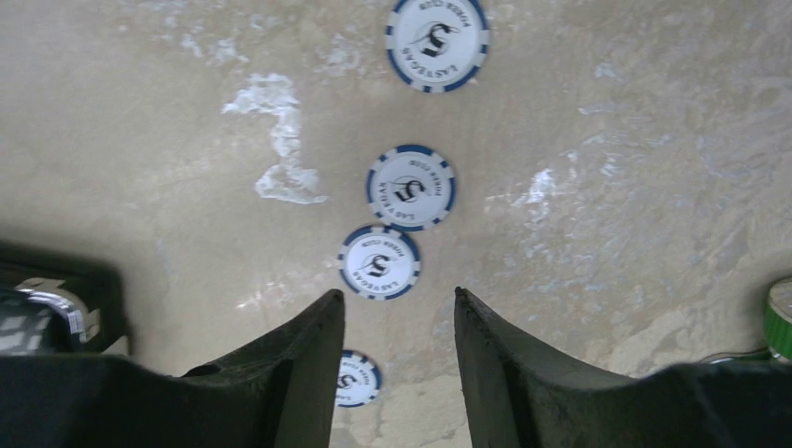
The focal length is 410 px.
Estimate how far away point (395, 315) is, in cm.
21.1
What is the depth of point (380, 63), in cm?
16.3
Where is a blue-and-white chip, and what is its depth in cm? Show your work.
Position in the image: (435, 30)
Edges: (386, 46), (487, 46)
Span in the image = 487 - 386 = 101 px
Physical span ≈ 4.0 cm
Distance = focal length * physical span / span in the image = 410 * 4.0 / 101 = 16.2 cm
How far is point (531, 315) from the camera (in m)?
0.206
